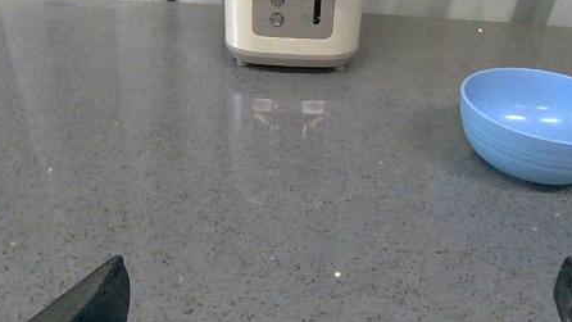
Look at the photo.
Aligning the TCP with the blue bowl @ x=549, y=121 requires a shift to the right.
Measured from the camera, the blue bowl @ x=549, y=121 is 17.6 inches away.
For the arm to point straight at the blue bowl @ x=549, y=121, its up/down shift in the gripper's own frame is 4.7 inches down.
